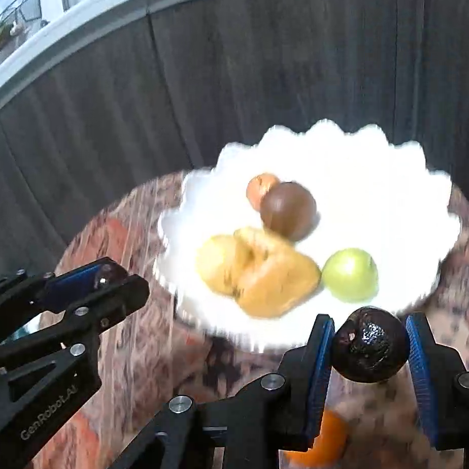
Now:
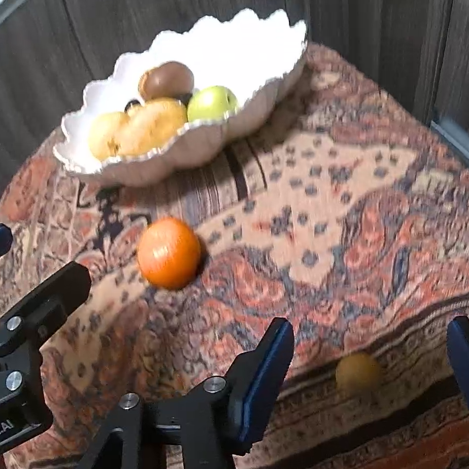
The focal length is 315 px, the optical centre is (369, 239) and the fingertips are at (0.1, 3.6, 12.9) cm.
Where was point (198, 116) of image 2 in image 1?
[336, 284]
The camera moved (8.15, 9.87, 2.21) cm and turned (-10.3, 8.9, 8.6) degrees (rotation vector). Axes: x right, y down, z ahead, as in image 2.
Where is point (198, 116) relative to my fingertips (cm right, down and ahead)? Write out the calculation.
Same point in image 1: (336, 284)
Lens distortion: too large to triangulate
Depth ≈ 21.8 cm
Right of the camera ≈ -14.1 cm
Down from the camera ≈ -10.1 cm
Offset = (right, down, depth) − fingertips = (-14.1, -10.1, 21.8) − (0.1, 3.6, 12.9) = (-14.2, -13.7, 8.9) cm
Between the fingers? no
